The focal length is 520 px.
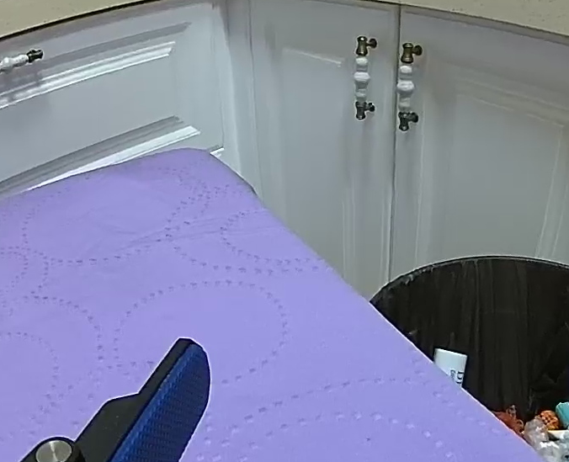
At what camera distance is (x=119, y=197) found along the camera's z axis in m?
0.439

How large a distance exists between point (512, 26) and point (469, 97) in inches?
4.40

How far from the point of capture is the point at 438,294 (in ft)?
1.469

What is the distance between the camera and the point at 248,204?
0.421 meters

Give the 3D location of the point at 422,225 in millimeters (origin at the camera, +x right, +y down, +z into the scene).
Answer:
(200, -7, 739)

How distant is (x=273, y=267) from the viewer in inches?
13.56

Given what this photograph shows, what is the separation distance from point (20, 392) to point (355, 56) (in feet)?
2.001

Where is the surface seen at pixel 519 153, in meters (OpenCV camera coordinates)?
(0.274, -0.091, 0.561)

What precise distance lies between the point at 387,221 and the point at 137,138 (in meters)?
0.463

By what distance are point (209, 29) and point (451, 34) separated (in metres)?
0.493

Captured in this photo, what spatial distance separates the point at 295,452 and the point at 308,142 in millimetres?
691

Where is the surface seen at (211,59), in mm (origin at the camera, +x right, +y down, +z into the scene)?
(-144, -315, 927)

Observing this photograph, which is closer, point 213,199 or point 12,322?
point 12,322

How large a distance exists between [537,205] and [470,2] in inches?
10.03

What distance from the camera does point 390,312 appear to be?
42.8 centimetres

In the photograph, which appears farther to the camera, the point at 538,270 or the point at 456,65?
the point at 456,65

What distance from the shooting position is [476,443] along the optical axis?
215 mm

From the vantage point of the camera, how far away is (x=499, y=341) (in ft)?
1.487

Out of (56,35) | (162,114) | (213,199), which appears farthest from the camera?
(162,114)

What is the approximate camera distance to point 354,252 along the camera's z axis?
2.921 feet

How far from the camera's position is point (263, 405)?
0.813 feet

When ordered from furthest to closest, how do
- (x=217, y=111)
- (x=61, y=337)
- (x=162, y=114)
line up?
(x=217, y=111) → (x=162, y=114) → (x=61, y=337)

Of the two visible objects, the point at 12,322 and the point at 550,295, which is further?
the point at 550,295
